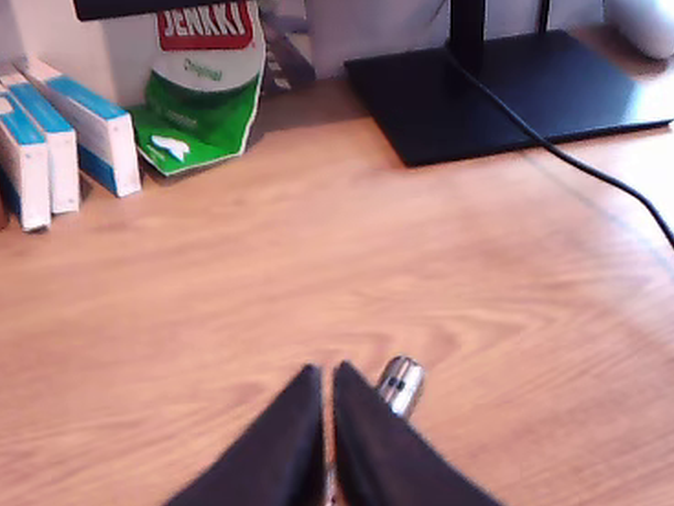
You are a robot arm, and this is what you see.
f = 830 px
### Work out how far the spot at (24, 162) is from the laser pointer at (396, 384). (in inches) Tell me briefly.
They're about 10.2 in apart.

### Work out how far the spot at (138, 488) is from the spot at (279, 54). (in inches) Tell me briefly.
They're about 15.5 in apart.

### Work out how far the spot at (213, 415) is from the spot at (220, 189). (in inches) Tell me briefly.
They're about 7.8 in apart.

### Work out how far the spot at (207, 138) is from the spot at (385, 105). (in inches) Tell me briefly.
They're about 5.0 in apart.

